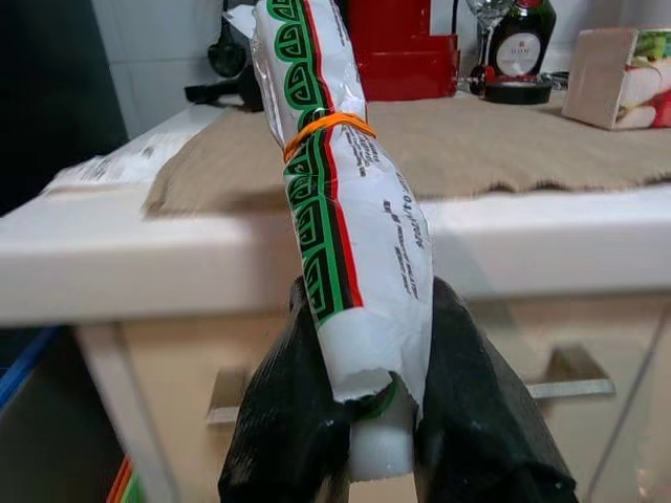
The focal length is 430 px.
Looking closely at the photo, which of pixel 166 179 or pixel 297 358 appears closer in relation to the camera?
pixel 297 358

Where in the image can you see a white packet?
(358, 210)

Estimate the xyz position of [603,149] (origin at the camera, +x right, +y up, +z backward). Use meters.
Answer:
(0.168, 0.065, -0.269)

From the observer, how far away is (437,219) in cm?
18.8

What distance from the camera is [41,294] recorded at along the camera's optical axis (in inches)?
7.02

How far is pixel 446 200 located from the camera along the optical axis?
203 millimetres

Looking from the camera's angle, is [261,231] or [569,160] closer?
[261,231]

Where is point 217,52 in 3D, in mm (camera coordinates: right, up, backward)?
(-148, 243, -519)

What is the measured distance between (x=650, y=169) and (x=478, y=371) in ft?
0.767

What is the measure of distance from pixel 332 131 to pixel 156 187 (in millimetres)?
154

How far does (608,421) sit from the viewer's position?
0.262 m

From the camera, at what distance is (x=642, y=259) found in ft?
0.624

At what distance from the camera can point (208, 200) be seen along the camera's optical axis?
206 millimetres

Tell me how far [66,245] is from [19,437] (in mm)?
115

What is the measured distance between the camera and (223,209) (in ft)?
0.648

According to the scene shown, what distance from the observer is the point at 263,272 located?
0.181m

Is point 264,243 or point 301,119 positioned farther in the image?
point 264,243

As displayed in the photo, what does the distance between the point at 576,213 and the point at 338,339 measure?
170 millimetres
